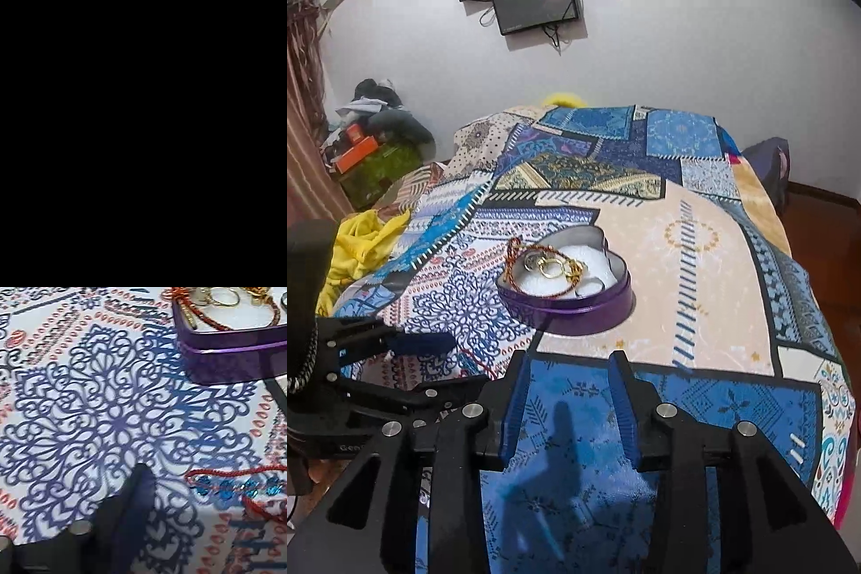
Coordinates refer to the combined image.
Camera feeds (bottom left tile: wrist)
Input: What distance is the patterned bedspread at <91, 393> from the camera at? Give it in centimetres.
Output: 15.2
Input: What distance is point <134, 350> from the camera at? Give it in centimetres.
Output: 16.2
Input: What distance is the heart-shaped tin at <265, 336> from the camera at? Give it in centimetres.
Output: 11.6
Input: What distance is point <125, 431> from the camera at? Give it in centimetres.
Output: 14.0
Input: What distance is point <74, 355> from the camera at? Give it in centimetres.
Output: 16.8
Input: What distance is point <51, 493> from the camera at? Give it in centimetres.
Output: 12.4
